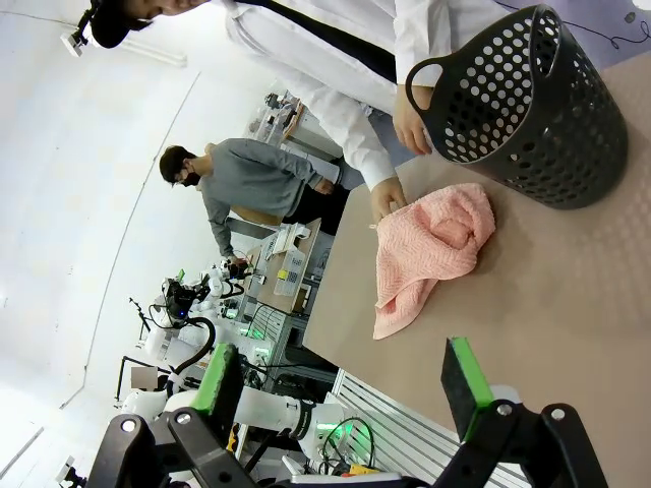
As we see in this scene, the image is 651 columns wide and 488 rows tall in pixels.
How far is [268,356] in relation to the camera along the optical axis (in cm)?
210.7

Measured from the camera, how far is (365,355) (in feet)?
2.770

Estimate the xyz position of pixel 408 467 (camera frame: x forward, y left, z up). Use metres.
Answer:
(0.733, -0.188, -0.501)

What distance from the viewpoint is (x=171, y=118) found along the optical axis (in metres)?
4.131

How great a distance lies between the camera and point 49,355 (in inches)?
139.86

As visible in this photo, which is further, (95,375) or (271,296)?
(95,375)

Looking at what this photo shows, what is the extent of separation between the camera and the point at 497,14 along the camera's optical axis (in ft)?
2.028

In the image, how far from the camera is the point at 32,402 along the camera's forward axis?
300.3 cm

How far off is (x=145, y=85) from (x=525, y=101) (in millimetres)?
4749

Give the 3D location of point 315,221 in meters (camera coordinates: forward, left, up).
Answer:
(2.316, 0.070, 0.184)

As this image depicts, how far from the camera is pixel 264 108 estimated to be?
15.106ft

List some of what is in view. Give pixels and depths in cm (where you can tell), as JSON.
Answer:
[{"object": "towel", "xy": [426, 249], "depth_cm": 65.7}, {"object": "perforated basket", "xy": [530, 102]}]

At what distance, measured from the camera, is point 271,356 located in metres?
2.085

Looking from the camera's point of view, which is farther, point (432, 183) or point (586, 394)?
point (432, 183)

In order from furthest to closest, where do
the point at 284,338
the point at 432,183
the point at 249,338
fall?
the point at 249,338 → the point at 284,338 → the point at 432,183

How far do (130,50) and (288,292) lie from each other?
4.066m

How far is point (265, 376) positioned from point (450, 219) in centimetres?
174.6

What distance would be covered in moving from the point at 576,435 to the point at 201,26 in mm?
4675
